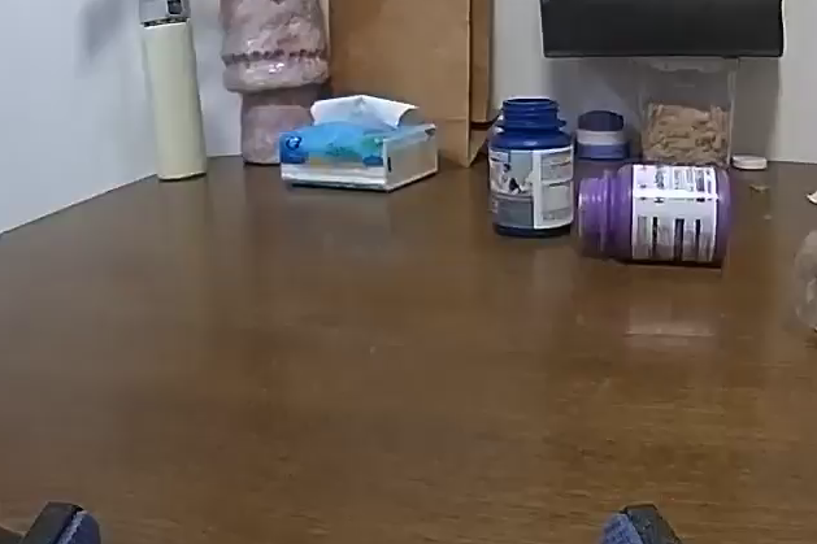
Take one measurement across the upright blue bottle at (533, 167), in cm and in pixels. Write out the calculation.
Actual span ≈ 6.3 cm
Endpoints: (489, 167), (574, 167)
Span in the image = 574 − 489 = 85 px
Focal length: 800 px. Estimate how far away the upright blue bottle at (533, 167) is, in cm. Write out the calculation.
Distance from the camera = focal length × actual span / span in the image = 800 × 6.3 / 85 = 59.3 cm
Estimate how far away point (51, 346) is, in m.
0.452
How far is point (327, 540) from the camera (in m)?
0.262
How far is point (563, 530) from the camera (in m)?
0.255
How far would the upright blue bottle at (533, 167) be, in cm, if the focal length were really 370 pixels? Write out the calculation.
Distance from the camera = focal length × actual span / span in the image = 370 × 6.3 / 85 = 27.4 cm
